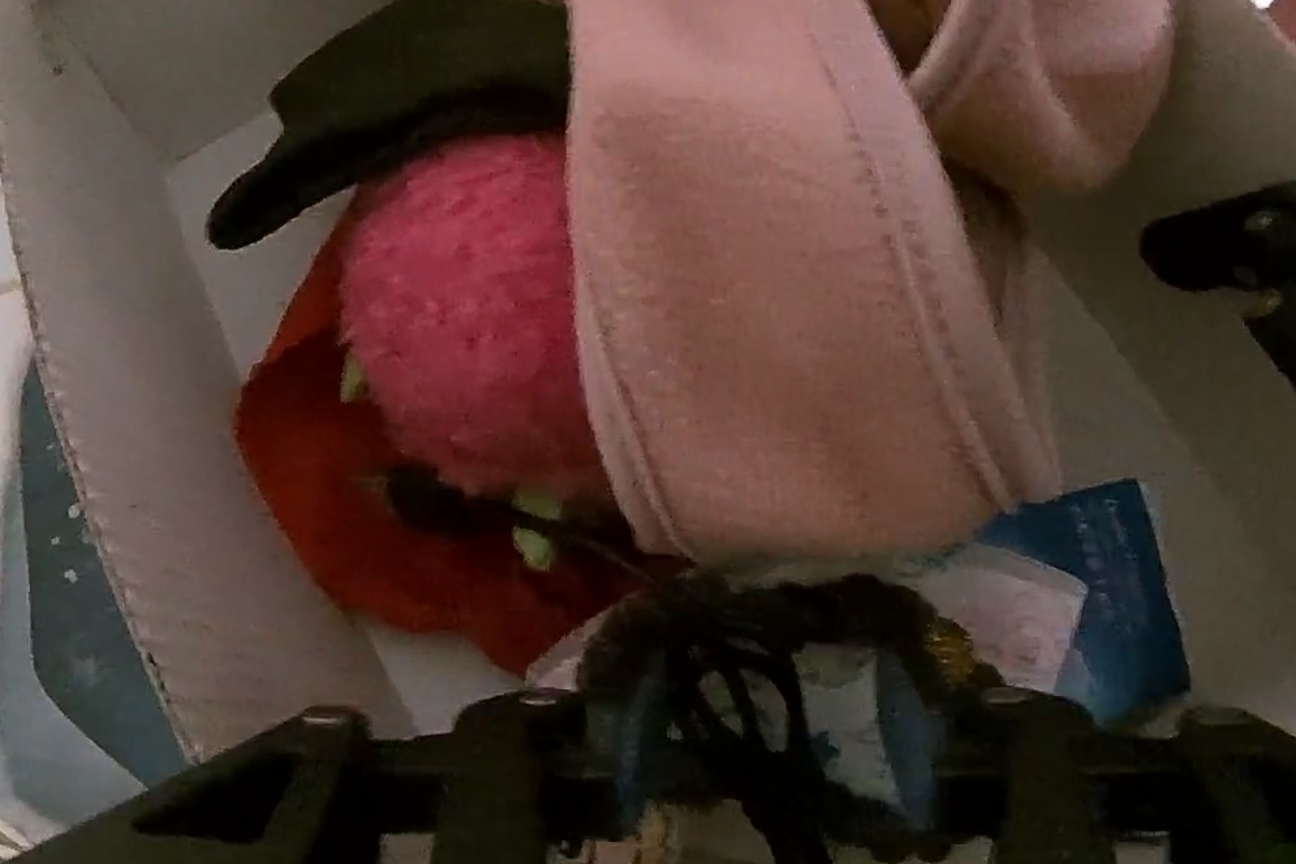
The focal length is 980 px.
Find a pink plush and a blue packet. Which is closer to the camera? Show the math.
Pink plush: at (473, 318), depth ≈ 14.8 cm
Blue packet: at (1098, 579), depth ≈ 18.6 cm
Depths: 14.8 < 18.6
Answer: pink plush
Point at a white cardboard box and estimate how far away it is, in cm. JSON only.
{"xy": [82, 279], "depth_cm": 13.8}
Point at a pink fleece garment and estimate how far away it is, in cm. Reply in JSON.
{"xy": [760, 201], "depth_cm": 12.0}
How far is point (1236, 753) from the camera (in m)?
0.083
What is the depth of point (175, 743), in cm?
19.6
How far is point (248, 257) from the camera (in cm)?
23.2
